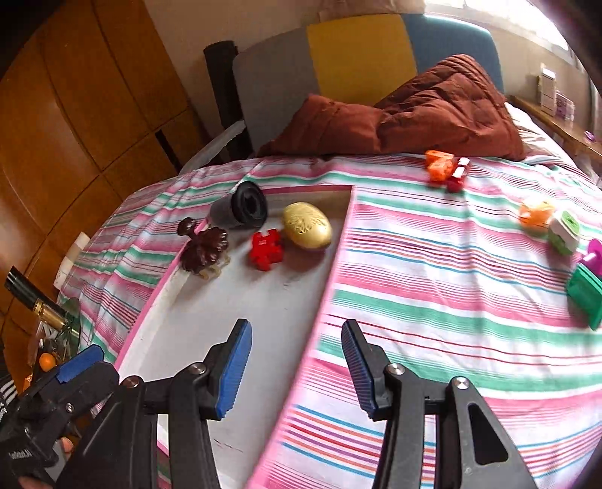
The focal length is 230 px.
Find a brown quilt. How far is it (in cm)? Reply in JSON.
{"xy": [450, 109], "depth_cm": 26.4}
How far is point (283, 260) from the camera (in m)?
0.235
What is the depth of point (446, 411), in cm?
5.7
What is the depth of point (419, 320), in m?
0.159
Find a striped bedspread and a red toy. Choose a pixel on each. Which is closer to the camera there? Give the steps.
Striped bedspread: at (442, 279), depth ≈ 17.6 cm
Red toy: at (266, 252), depth ≈ 22.9 cm
Comparison: 17.6 < 22.9
Closer to the camera: striped bedspread
